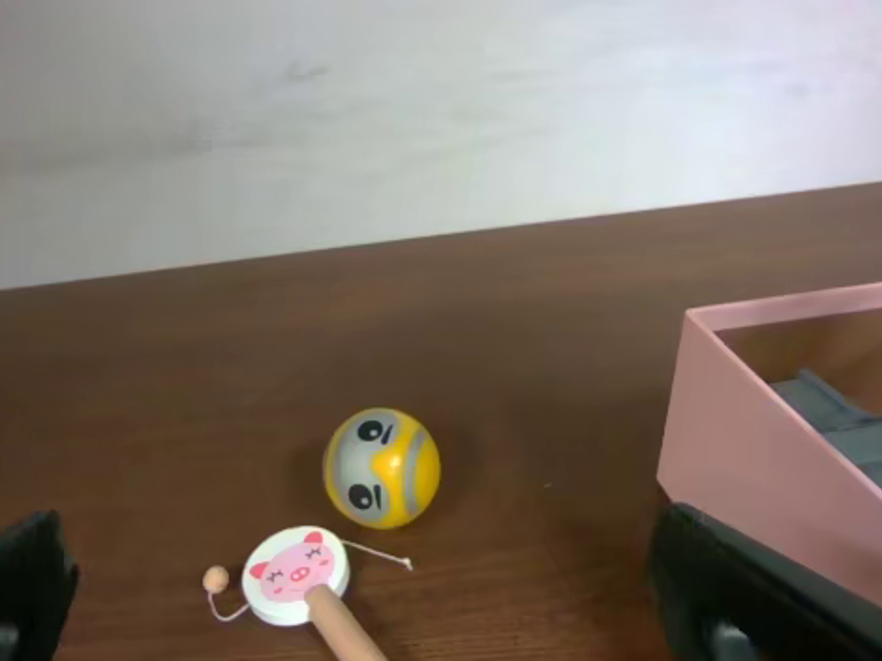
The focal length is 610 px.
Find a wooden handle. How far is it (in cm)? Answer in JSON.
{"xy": [349, 631], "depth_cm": 25.1}
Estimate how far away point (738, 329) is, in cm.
25.9
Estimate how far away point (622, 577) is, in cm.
27.0
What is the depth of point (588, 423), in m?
0.36
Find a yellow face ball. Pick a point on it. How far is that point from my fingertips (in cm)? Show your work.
Where the fingertips would meet: pixel (360, 541), depth: about 9.5 cm
Yellow face ball: pixel (383, 453), depth: about 28.1 cm
Ahead = object depth - fingertip depth = 28.1 - 9.5 = 18.6 cm
Right of the fingertips: about 0.9 cm
Down from the fingertips: about 2.5 cm
Total distance = sqrt(ahead^2 + right^2 + down^2) = sqrt(18.6^2 + 0.9^2 + 2.5^2) = 18.8 cm
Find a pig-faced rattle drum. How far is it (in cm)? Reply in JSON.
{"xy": [295, 573], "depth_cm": 28.1}
